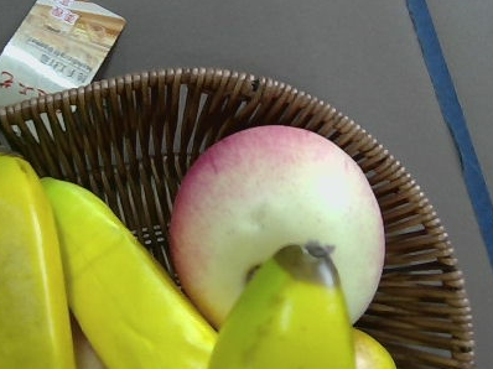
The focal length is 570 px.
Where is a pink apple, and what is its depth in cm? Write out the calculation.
Position in the image: (273, 186)
Opposite edges: (170, 228), (382, 220)
Apparent span = √((382 − 170)² + (228 − 220)²) = 212 px
Physical span ≈ 7.7 cm
Depth = focal length × physical span / apparent span = 570 × 7.7 / 212 = 20.7 cm
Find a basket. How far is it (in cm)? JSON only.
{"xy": [124, 136], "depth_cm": 25.1}
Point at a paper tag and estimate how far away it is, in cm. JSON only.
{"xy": [66, 35], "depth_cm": 27.3}
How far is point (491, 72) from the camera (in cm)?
28.6
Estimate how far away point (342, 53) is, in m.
0.28
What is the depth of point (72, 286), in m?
0.20
